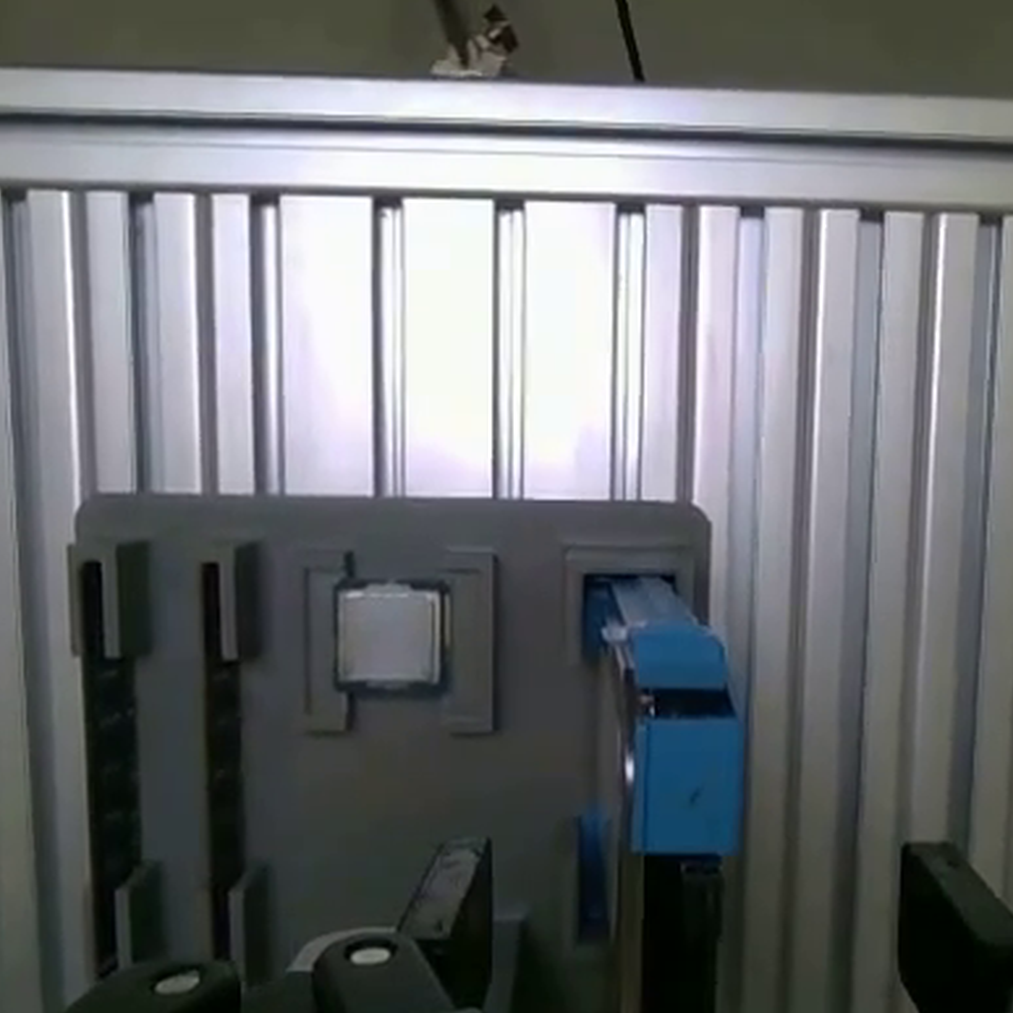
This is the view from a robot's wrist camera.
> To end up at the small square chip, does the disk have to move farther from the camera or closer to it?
Farther.
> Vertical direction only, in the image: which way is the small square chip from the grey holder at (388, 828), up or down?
Up.
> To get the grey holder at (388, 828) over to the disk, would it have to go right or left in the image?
Right.
